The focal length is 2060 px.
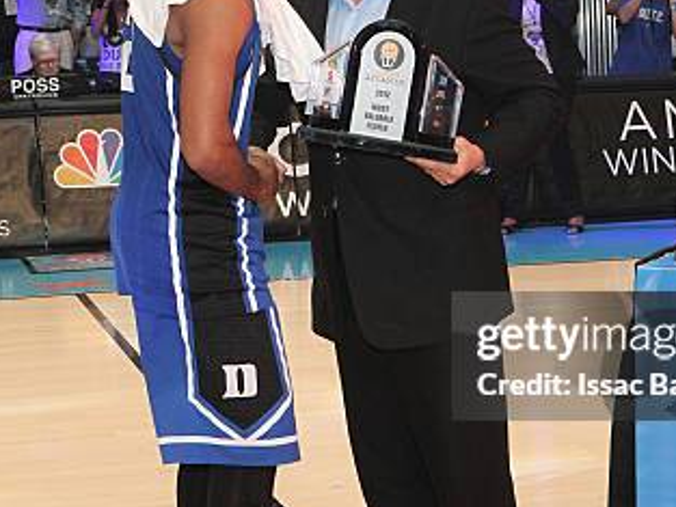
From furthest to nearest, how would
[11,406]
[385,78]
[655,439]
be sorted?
[11,406] → [655,439] → [385,78]

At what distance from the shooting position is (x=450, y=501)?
15.6ft

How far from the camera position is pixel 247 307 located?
4546mm

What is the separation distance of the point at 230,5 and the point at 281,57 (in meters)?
0.25

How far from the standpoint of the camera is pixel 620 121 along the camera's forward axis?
14.5m

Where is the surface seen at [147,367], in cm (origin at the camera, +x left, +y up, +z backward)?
(42, -26, -461)

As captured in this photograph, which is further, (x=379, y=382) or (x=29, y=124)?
(x=29, y=124)

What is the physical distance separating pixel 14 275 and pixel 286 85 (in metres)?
8.28

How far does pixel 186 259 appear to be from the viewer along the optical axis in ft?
14.8

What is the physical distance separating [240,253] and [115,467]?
3025 millimetres

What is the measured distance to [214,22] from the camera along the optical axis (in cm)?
429

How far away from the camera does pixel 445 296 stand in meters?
4.64

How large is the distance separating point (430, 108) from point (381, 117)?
0.11 meters

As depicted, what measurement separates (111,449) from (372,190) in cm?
330

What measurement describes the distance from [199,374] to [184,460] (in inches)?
7.9

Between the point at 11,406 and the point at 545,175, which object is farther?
the point at 545,175

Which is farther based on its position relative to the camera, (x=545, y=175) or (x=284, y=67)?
(x=545, y=175)

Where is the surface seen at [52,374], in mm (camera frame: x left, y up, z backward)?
(1294, -549, -9378)

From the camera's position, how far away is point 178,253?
4508mm

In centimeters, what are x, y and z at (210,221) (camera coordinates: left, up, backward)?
(28, 7, -451)

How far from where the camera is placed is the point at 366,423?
194 inches

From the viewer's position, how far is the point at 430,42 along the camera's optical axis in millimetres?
4675

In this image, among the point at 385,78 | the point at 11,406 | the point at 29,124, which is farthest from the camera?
the point at 29,124
